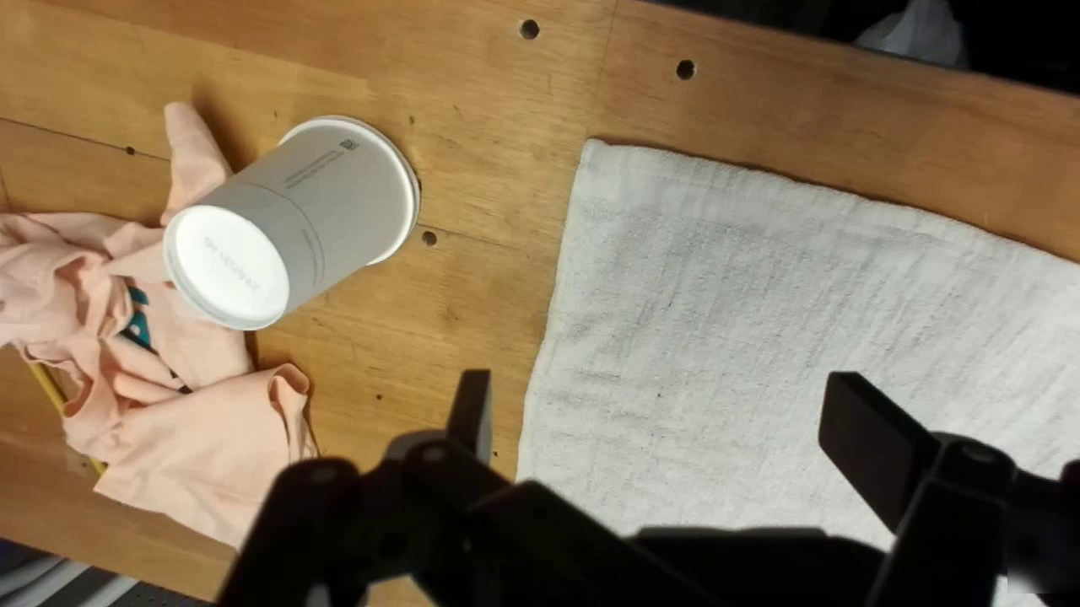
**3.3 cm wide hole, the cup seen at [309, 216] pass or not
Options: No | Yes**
No

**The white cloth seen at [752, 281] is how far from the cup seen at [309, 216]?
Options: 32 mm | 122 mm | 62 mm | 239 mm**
239 mm

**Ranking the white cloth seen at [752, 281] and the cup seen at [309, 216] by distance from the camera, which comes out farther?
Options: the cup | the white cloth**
the white cloth

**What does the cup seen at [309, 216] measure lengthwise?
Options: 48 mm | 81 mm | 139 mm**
139 mm

